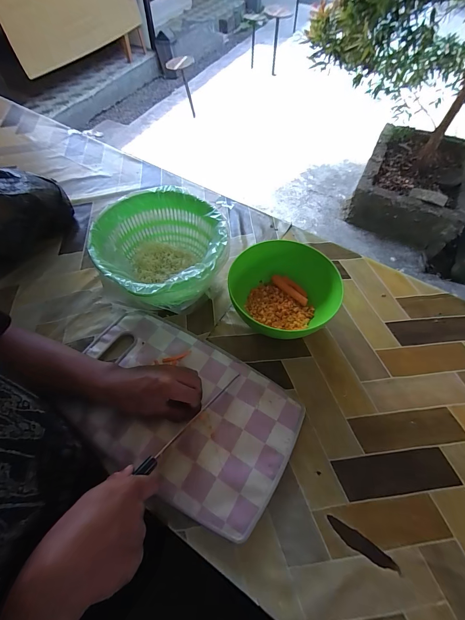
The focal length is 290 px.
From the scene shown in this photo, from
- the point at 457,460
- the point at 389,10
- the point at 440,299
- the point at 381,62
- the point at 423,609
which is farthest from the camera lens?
the point at 381,62

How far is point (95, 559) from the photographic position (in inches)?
9.93

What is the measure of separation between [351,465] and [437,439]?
5.51 inches

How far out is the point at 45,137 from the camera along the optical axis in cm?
82.7

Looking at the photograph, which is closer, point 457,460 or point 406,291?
point 457,460

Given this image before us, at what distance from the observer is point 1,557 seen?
0.24 m

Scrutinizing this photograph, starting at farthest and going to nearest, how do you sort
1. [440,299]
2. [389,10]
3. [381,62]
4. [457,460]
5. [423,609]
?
[381,62] → [389,10] → [440,299] → [457,460] → [423,609]

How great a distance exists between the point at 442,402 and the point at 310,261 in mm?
311

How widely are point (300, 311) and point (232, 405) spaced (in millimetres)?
204

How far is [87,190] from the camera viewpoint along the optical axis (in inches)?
27.84

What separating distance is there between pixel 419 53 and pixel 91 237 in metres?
2.20

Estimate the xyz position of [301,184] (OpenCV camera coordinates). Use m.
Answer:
(0.538, -0.982, 2.293)

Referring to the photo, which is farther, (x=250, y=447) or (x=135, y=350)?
(x=135, y=350)

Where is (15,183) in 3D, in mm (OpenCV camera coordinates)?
(-403, -235, 544)

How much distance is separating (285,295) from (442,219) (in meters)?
1.76

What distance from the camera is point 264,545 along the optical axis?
0.37 m

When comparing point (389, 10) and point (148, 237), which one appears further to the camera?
point (389, 10)

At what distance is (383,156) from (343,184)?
34.4cm

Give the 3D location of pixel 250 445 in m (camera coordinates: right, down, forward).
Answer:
(0.025, 0.193, 0.419)

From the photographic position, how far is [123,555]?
269 mm

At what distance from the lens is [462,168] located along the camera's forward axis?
1984 millimetres

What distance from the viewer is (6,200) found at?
0.50 m

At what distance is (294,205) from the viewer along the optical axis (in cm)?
222.0
